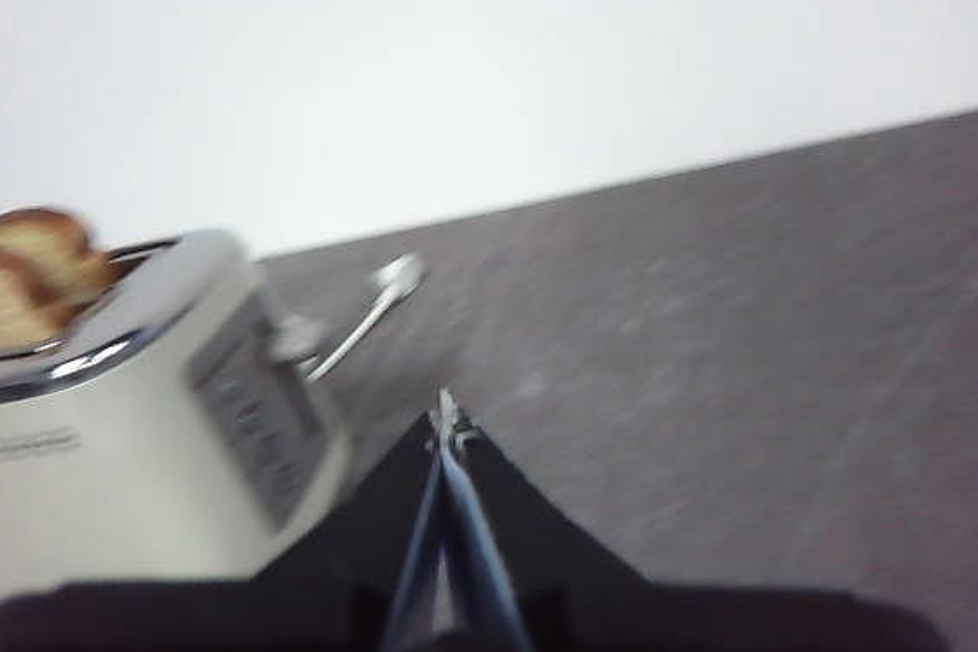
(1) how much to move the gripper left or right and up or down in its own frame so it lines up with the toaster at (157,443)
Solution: Go 12.9 centimeters left and 12.6 centimeters down.
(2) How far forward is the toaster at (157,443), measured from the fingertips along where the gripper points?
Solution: Roughly 19.1 centimeters ahead of the tips.
